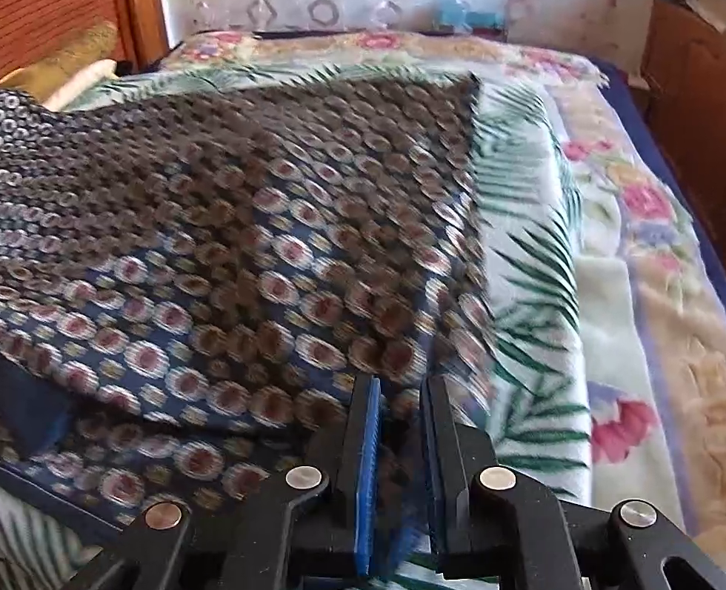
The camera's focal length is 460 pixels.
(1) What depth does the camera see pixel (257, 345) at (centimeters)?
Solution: ~18.0 centimeters
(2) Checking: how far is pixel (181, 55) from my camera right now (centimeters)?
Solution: ~127.2 centimeters
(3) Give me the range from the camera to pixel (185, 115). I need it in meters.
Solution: ~0.334 meters
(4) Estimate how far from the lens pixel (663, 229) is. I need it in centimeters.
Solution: ~64.6 centimeters
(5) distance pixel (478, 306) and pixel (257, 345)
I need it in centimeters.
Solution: ~9.5 centimeters
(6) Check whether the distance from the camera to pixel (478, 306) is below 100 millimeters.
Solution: Nope
